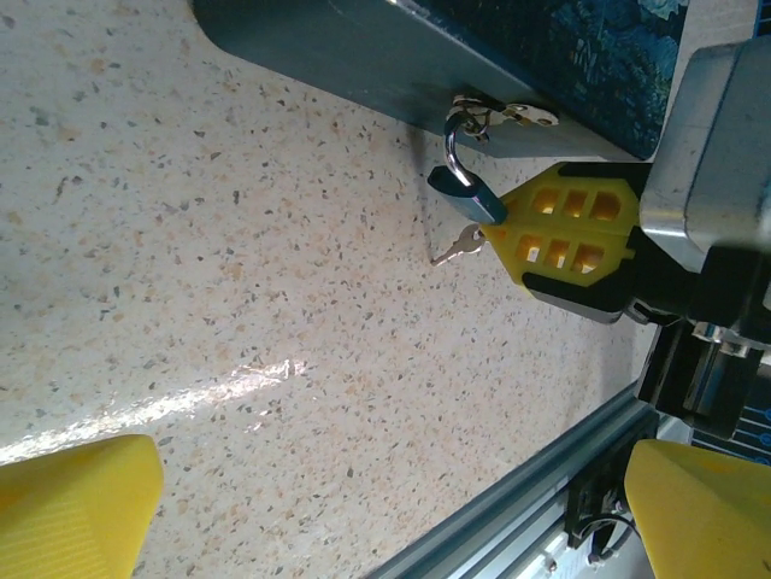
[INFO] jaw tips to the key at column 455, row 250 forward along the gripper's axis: 5.6 inches
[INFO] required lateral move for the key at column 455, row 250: right
